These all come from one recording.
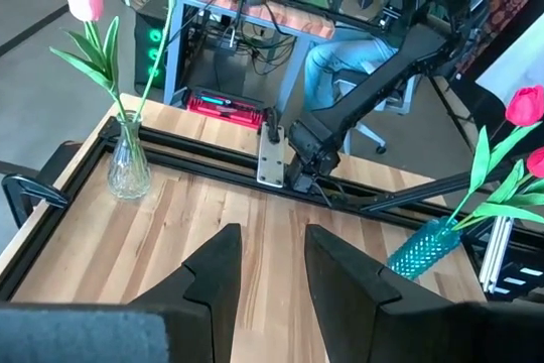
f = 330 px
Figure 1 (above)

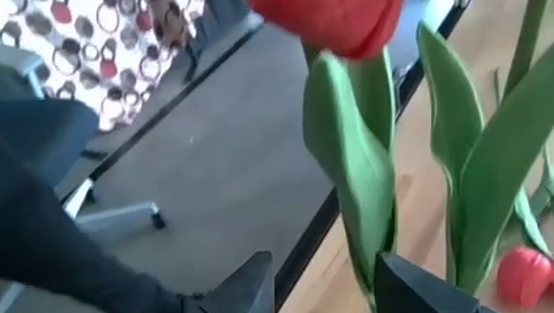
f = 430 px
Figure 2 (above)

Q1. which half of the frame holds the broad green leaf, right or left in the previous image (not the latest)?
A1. Right.

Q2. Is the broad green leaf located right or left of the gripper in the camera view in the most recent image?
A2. Right.

